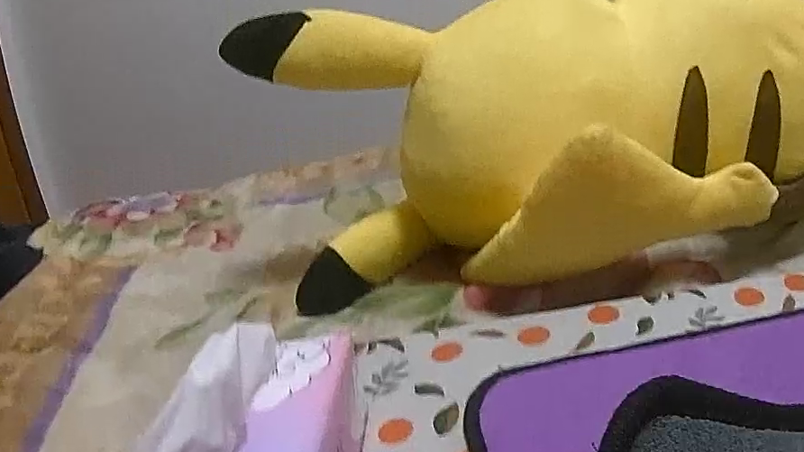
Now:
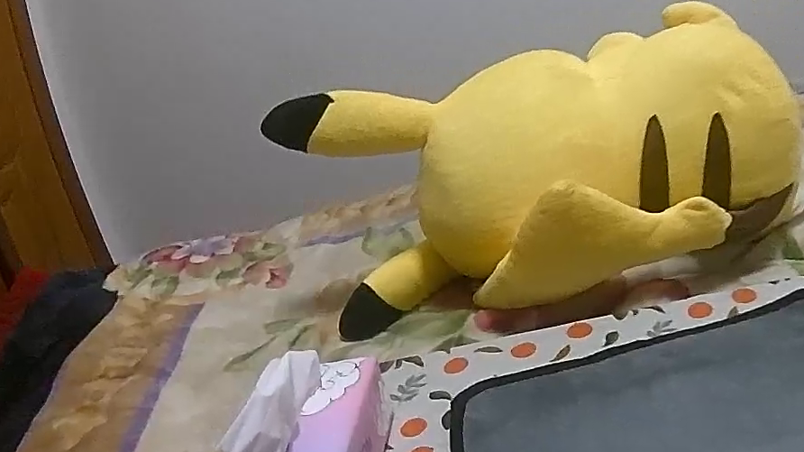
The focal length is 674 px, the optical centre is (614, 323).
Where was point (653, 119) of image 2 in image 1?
[694, 70]
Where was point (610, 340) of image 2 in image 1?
[644, 328]
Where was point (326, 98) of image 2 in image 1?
[301, 17]
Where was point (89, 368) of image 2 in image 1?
[2, 337]
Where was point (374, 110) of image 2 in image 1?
[358, 34]
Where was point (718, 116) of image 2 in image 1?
[769, 73]
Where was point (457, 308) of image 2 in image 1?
[440, 282]
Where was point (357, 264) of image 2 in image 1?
[317, 228]
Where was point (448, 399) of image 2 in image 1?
[442, 394]
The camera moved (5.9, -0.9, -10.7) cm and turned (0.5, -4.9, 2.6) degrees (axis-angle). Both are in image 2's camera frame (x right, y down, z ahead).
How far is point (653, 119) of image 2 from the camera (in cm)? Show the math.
Match in image 1: (694, 70)
Lens distortion: too large to triangulate
Estimated depth ≈ 59.5 cm
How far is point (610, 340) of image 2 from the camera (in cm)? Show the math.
Match in image 1: (644, 328)
Lens distortion: small
Without the rotation = (644, 328) rotated by (-0.5, 4.9, -2.6) degrees = (702, 331)
Parallax in x = 702 - 610 = 92 px
Pixels from centre = 702 - 614 = 88 px
Depth = (focal length * move right - pixels from centre * move ahead) / parallax = (674 * 5.9 - 88 * (-10.7)) / 92 = (3976.6 - (-941.6)) / 92 = 4918.2 / 92 = 53.5 cm
